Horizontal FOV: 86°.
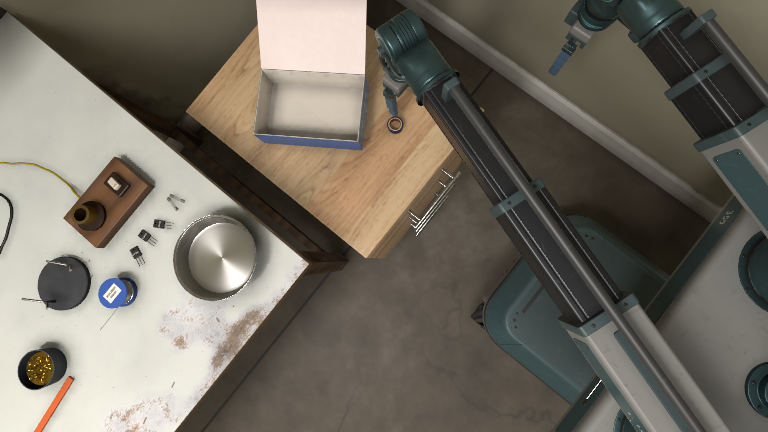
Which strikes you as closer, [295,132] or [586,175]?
[295,132]

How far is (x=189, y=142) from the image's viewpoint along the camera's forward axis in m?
1.414

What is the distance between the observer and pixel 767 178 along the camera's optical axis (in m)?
0.562

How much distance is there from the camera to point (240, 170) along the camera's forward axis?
1.579m

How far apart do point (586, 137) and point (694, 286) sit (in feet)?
3.006

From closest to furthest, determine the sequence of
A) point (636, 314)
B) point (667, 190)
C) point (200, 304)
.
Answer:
1. point (636, 314)
2. point (200, 304)
3. point (667, 190)

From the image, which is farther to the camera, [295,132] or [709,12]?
[295,132]

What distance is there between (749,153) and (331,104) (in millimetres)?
744

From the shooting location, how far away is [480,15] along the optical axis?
1.342 m

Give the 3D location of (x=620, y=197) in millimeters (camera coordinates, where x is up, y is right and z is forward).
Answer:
(65, 830, 1460)

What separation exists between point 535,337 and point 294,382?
84.4 centimetres

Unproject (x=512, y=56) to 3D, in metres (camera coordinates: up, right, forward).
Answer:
(0.543, 0.437, 1.416)

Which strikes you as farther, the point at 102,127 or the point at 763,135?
the point at 102,127

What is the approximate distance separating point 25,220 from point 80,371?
31.1cm

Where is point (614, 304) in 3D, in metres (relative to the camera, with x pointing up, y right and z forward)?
(-0.112, 0.292, 0.526)

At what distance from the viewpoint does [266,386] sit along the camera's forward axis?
148.8cm

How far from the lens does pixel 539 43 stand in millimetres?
1260

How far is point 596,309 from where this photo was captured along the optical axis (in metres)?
0.560

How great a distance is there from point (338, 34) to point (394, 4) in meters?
0.881

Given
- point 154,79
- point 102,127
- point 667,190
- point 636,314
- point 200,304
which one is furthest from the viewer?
point 667,190

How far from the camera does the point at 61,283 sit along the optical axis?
77.6 centimetres

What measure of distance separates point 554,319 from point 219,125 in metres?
1.029

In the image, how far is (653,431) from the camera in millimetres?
533
